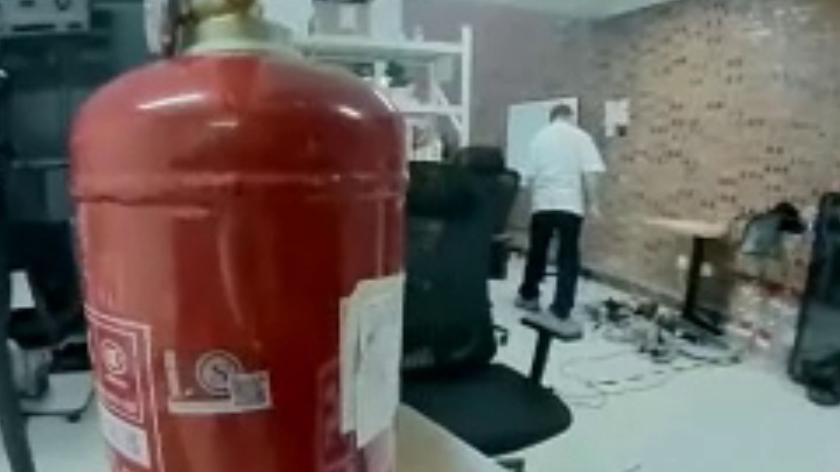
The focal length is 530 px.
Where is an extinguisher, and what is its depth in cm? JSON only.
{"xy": [239, 176], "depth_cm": 14.5}
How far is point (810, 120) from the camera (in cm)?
249.3
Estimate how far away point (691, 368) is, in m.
2.63
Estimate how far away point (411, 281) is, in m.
1.65
